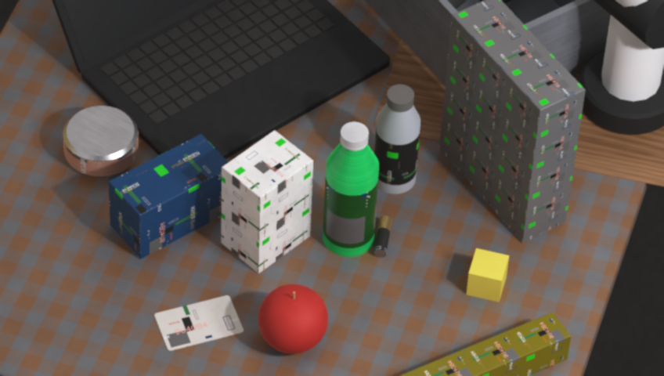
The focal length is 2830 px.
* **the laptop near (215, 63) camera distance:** 3.31 metres
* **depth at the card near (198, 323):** 3.07 metres
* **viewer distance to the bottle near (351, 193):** 3.06 metres
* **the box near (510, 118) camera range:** 3.06 metres
